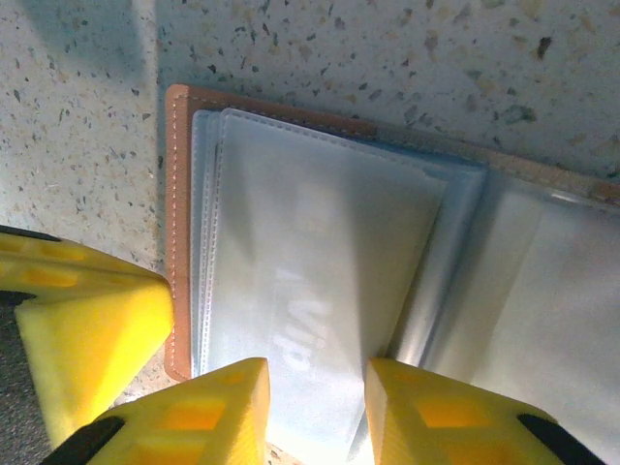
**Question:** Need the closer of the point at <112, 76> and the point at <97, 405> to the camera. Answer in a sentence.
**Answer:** In the depth comparison of the point at <112, 76> and the point at <97, 405>, the closer one is the point at <97, 405>.

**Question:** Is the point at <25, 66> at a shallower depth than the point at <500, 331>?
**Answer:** No

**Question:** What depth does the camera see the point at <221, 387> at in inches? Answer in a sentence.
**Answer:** From the viewpoint of this photo, the point at <221, 387> is 2.9 in away.

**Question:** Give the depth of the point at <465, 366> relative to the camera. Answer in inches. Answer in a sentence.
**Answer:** The estimated depth of the point at <465, 366> from the camera is 3.1 in.

